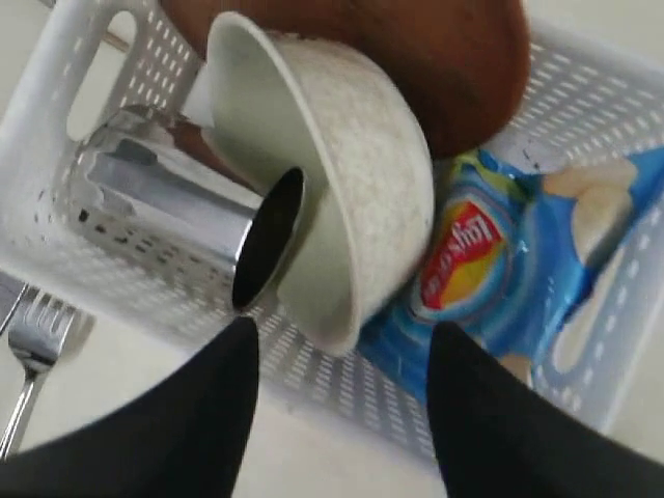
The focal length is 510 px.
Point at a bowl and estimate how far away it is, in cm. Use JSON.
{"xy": [353, 176], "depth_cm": 13.1}
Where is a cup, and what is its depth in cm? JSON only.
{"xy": [177, 198], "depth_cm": 18.0}
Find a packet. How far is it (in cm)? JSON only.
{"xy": [498, 270], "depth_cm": 16.4}
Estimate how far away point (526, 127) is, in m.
0.220
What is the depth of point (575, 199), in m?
0.160
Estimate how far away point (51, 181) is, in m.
0.195
